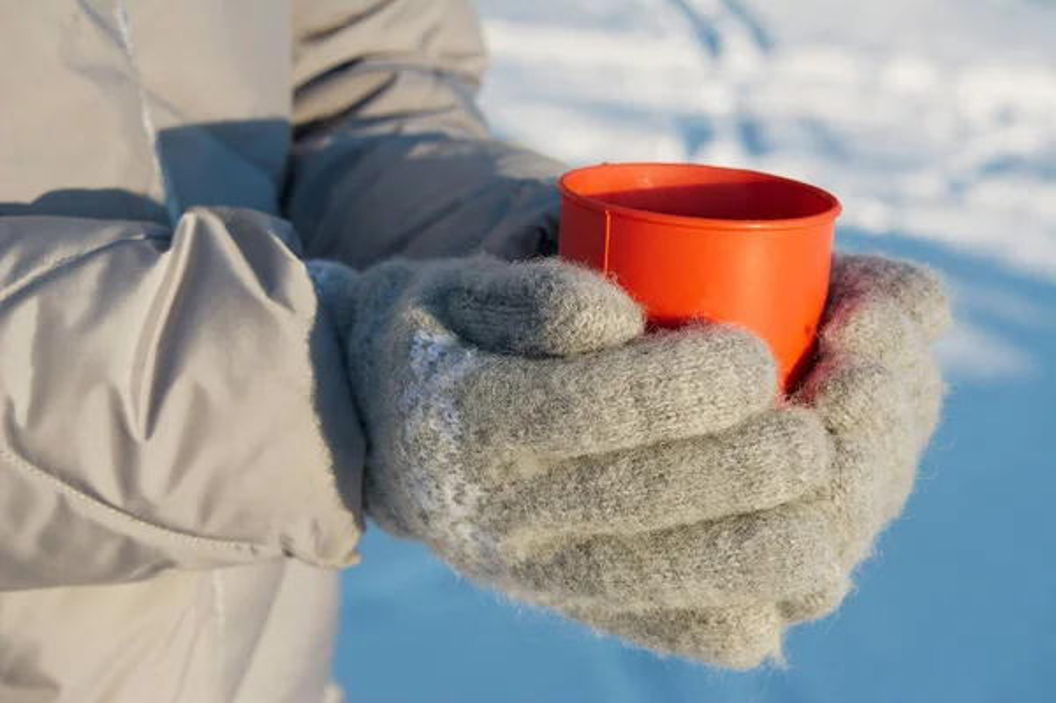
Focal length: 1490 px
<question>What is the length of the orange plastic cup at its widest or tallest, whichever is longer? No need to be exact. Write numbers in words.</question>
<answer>Nine centimetres.</answer>
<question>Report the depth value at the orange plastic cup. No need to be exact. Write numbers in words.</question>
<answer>Forty-four centimetres.</answer>
